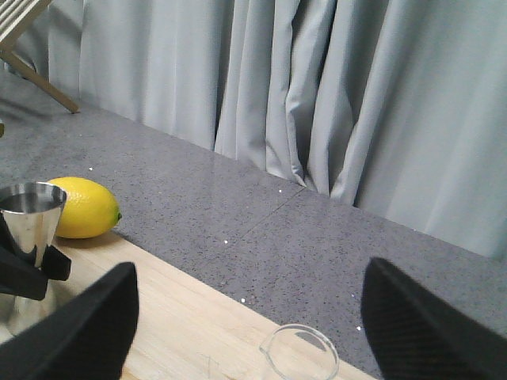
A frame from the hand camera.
Prompt: Give the along-axis distance from the fingertip plane to the jigger at (28, 218). Round it. Don't use digits.
Response: fourteen centimetres

Prompt: Give the along-axis distance from the fingertip plane to the lemon at (80, 207). Round it. Don't use digits.
Response: twenty-five centimetres

Prompt: What left-right shift would put the TCP in line with the jigger at (28, 218)? Round it. Don't use digits.
Response: left: fifteen centimetres

Prompt: Must the jaws be moved left so they line up with the lemon at (80, 207)? (Y/N)
Response: Y

